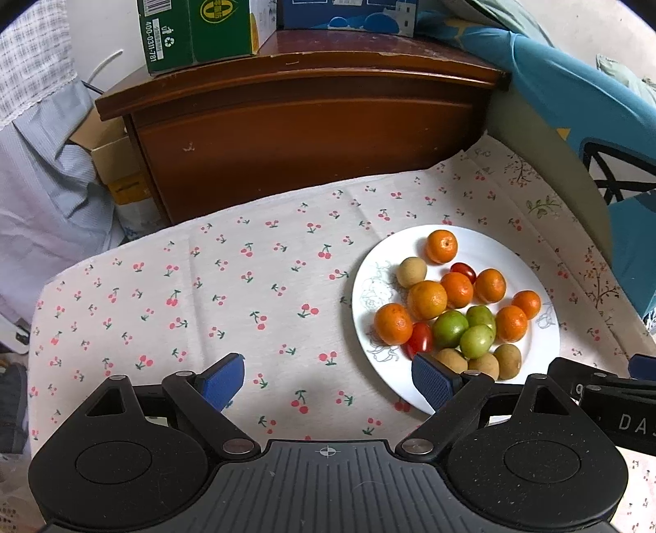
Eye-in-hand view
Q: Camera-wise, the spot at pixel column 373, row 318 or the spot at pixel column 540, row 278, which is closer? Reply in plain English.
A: Between the spot at pixel column 373, row 318 and the spot at pixel column 540, row 278, the one that comes first in depth is the spot at pixel column 373, row 318.
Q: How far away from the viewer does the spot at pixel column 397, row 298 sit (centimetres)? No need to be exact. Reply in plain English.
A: From the viewpoint of this photo, the spot at pixel column 397, row 298 is 27 cm away.
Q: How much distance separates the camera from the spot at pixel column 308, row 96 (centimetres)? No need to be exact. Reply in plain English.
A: The photo places the spot at pixel column 308, row 96 at a depth of 29 cm.
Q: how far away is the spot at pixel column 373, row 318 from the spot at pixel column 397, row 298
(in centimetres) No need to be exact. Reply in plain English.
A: The spot at pixel column 397, row 298 and the spot at pixel column 373, row 318 sit about 4 cm from each other.
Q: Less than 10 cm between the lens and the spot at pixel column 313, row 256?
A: no
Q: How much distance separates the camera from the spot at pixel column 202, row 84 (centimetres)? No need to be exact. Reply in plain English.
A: The scene depth at the spot at pixel column 202, row 84 is 24 cm.
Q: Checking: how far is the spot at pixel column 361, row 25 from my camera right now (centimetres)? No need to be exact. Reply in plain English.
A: The scene depth at the spot at pixel column 361, row 25 is 38 cm.
